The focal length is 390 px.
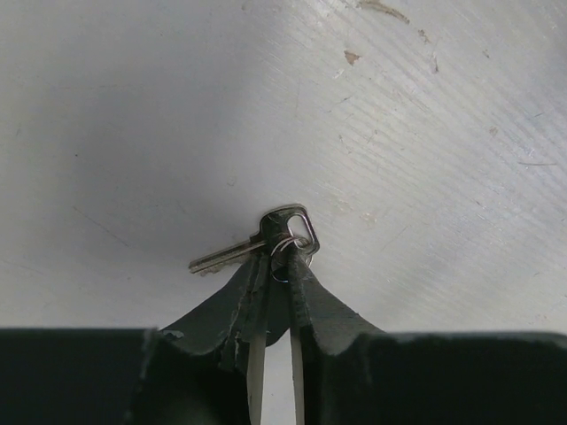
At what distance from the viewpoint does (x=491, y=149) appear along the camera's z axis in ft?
0.470

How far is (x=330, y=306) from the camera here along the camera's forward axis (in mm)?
92

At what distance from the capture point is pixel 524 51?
0.128 metres

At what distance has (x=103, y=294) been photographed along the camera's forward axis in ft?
0.521

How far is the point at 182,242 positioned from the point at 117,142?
0.144 ft

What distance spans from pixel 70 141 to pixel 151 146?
0.089ft

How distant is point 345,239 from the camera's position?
0.156 m

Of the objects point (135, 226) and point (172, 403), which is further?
point (135, 226)

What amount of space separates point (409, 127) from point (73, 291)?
0.147 meters

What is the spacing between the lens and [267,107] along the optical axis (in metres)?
0.130

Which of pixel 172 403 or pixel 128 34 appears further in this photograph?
pixel 128 34

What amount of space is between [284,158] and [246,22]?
1.80 inches

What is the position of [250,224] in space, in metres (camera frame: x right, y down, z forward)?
(-0.013, 0.005, 0.149)

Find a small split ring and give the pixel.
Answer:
[288,247]

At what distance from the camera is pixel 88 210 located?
0.463 feet

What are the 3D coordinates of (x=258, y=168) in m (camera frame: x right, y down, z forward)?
(-0.009, -0.016, 0.139)

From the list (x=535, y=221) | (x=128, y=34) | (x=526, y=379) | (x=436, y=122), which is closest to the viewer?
(x=526, y=379)

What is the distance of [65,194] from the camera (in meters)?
0.138
